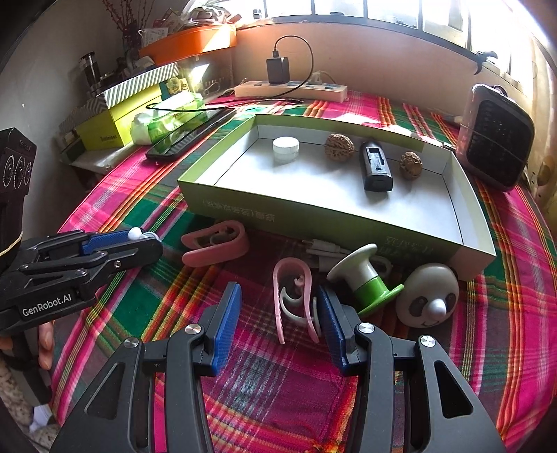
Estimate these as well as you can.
Can you tell me whether the white jar at <285, 148> or the green-sided box at <313, 212> is closer to the camera?
1) the white jar
2) the green-sided box
Answer:
2
What distance separates the surface at <232, 400> from the camera?
1) 19.2 cm
2) 41.4 cm
3) 4.1 cm
4) 8.9 cm
Answer:
4
what is distance of the panda-face hook at <430, 296> to the camera
1) 9.3 cm
2) 5.5 cm
Answer:
1
Figure out the depth difference between the surface at <226, 85> and the closer surface at <389, 194>
1) 257.9 cm
2) 67.2 cm
3) 131.6 cm
4) 34.3 cm
Answer:
4
So which is further, the surface at <144, 135> or the surface at <340, 174>?
1) the surface at <144, 135>
2) the surface at <340, 174>
Answer:
1
The surface at <376, 405> and the surface at <430, 205>: which is further from the camera?
1) the surface at <430, 205>
2) the surface at <376, 405>
Answer:
1
how far is the white jar at <285, 148> from the panda-face hook at <430, 296> in real life
1) 38.3 cm
2) 3.8 cm
3) 17.8 cm
4) 8.3 cm
Answer:
3
Quick check: how far is the surface at <430, 205> from the green-sided box at <313, 212>?
1) 18.3 cm
2) 13.0 cm
3) 25.8 cm
Answer:
2
